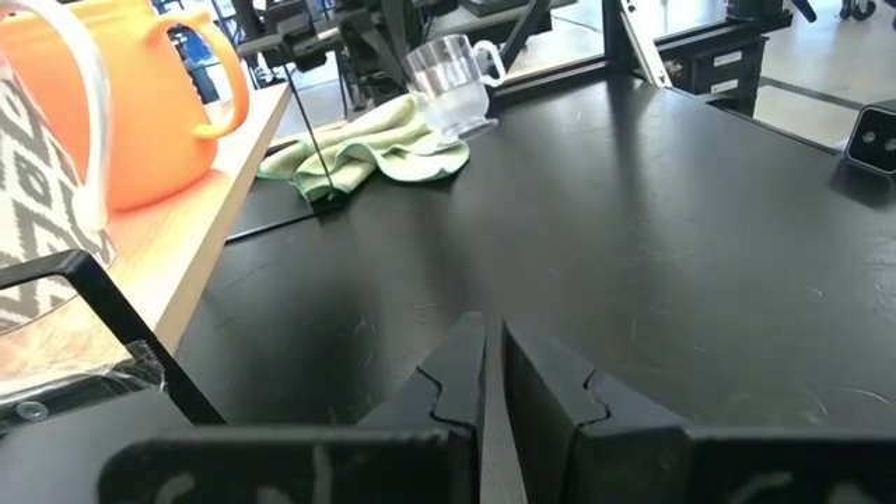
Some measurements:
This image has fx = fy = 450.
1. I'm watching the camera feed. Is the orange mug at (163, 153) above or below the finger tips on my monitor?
above
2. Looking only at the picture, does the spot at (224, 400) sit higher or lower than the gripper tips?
lower
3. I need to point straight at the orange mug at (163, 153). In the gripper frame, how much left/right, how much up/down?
left by 0.154 m, then up by 0.027 m
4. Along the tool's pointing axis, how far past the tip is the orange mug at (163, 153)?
0.130 m
